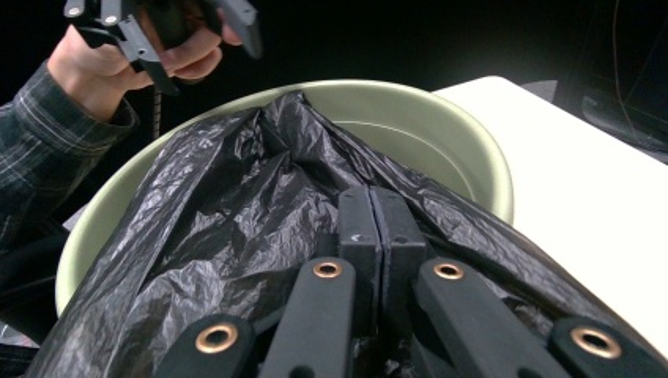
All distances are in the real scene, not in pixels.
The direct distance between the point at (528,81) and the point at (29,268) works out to 1.66 m.
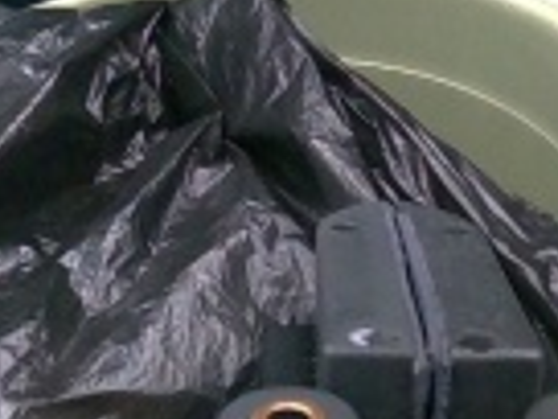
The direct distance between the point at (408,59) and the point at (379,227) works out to 0.17 m.
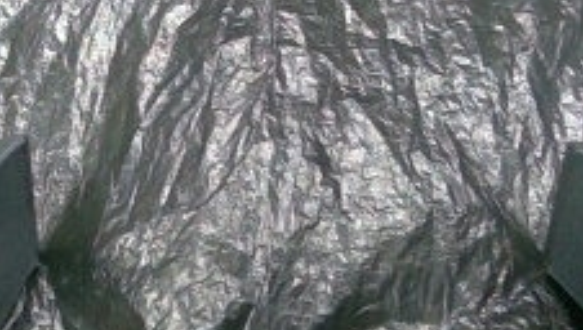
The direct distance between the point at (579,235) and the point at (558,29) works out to 0.05 m.
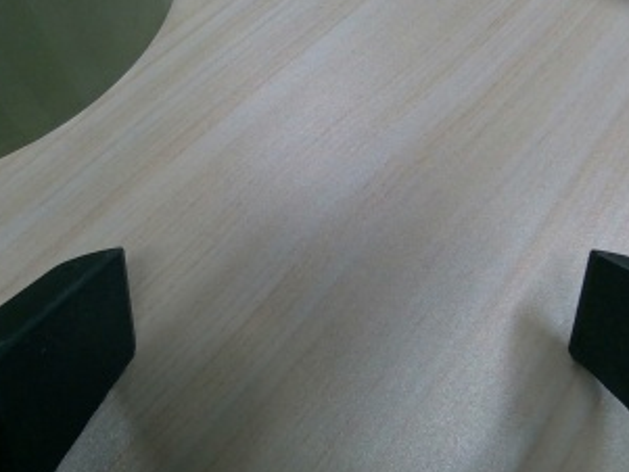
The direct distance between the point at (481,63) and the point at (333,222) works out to 0.07 m.
